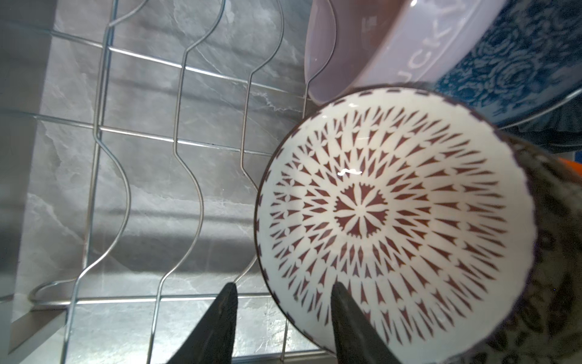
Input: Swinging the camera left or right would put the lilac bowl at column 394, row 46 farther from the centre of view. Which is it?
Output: left
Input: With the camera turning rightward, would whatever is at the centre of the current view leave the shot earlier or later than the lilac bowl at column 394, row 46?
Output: earlier
